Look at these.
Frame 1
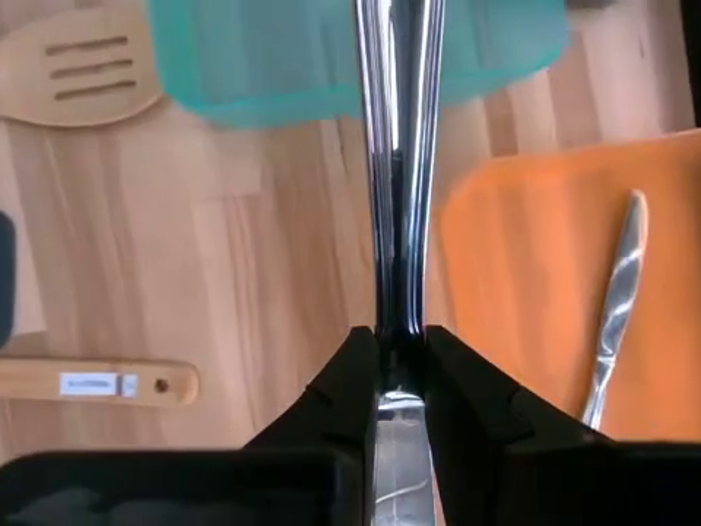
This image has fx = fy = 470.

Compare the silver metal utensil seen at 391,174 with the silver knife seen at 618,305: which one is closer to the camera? the silver metal utensil
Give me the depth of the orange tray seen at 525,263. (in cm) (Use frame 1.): 28.9 centimeters
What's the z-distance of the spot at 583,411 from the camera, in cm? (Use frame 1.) 29.4 centimeters
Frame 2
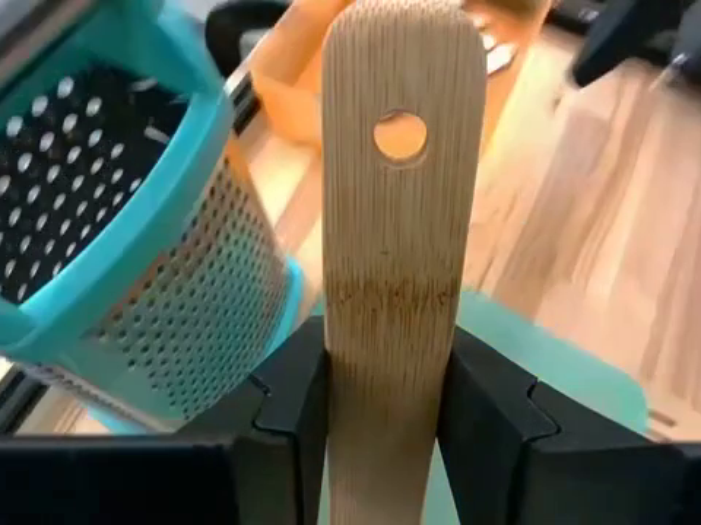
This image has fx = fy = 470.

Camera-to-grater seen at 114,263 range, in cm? 13.4 centimeters
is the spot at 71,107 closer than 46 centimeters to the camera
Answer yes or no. yes
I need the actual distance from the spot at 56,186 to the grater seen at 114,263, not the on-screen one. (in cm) 10.4 centimeters
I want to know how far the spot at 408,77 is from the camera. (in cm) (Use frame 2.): 6.8 centimeters
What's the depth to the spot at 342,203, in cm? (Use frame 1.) 27.7 centimeters
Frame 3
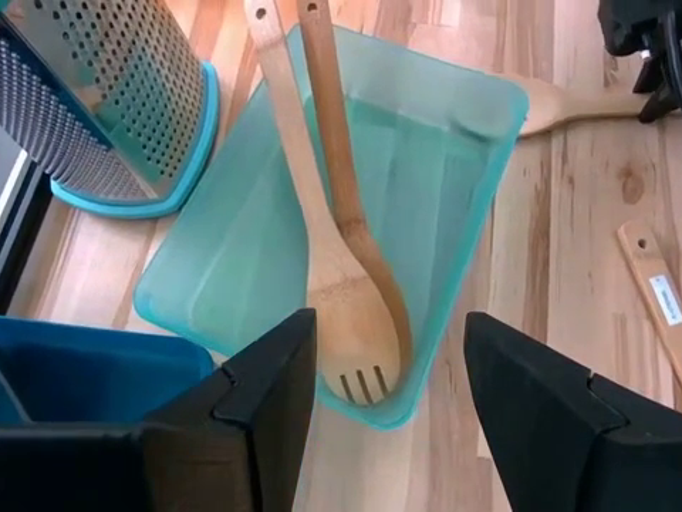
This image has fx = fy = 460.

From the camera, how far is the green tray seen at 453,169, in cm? 38.1 centimeters
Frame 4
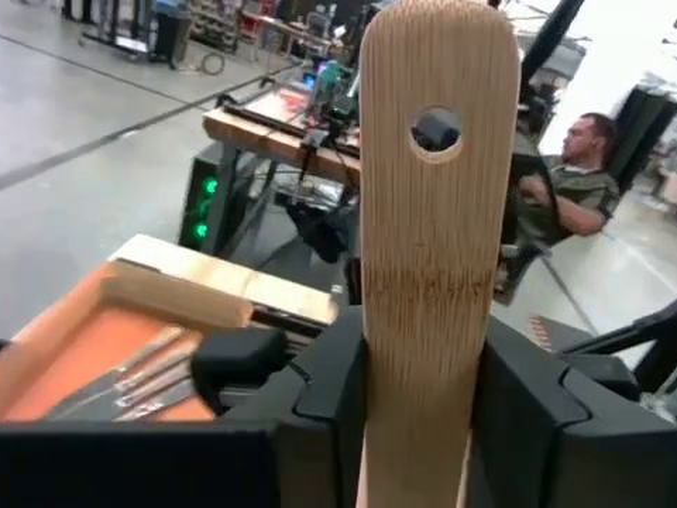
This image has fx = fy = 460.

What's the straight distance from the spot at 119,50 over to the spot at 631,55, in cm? 491.3 centimeters
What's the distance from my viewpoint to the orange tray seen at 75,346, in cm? 52.8 centimeters
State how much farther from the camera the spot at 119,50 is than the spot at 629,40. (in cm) 84.8 centimeters
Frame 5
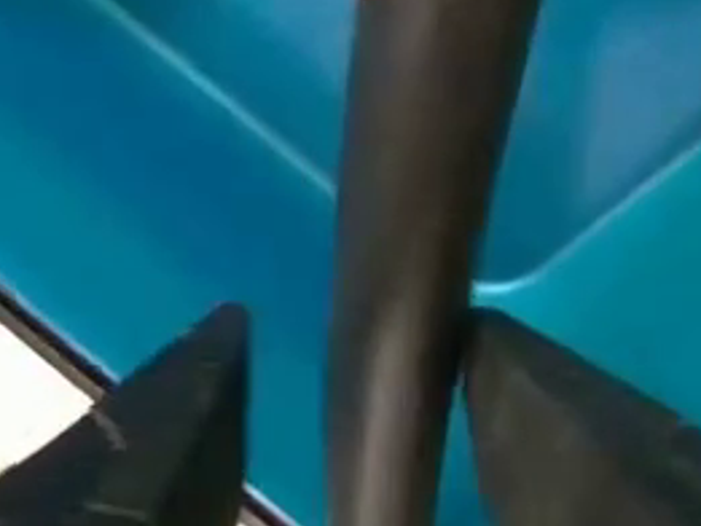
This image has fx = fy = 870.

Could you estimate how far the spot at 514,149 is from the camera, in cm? 16.1 centimeters
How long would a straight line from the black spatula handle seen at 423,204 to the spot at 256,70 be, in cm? 8.9 centimeters
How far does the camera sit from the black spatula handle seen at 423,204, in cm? 9.3 centimeters
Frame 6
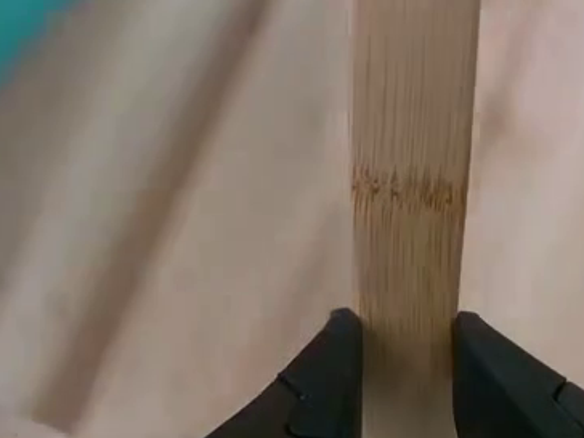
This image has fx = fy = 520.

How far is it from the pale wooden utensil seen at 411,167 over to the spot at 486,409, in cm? 4.0 centimeters
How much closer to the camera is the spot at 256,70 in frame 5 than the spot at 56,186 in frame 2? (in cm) 3.7 centimeters
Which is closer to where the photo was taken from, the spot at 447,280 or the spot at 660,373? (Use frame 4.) the spot at 447,280
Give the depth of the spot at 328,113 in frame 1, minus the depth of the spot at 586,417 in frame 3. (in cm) 21.5 centimeters
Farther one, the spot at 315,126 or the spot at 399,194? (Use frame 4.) the spot at 315,126
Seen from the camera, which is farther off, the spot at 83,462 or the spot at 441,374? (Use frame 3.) the spot at 441,374
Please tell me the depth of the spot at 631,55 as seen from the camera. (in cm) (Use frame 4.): 392.5 centimeters
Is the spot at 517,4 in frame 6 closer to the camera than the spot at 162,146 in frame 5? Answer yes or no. no
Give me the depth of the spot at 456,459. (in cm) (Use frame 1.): 7.4 centimeters
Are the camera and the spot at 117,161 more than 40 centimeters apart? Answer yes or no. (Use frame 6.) no
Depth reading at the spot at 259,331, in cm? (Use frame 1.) 27.3 centimeters
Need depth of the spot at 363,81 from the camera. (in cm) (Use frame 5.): 9.2 centimeters
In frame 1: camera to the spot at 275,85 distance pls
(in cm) 27.1 centimeters
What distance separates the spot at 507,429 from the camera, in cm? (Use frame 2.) 6.4 centimeters
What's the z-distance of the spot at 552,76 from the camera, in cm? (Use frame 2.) 44.8 centimeters
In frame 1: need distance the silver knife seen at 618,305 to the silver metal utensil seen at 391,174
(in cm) 25.3 centimeters
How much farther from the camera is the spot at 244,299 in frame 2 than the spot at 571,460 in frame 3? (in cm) 18.2 centimeters
